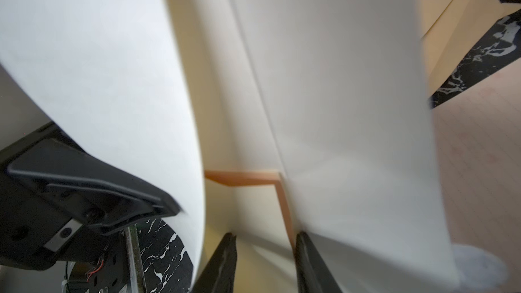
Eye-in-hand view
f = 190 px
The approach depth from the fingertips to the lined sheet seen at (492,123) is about 10.4 cm.
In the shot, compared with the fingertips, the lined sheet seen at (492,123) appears higher.
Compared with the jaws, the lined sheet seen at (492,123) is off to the right.
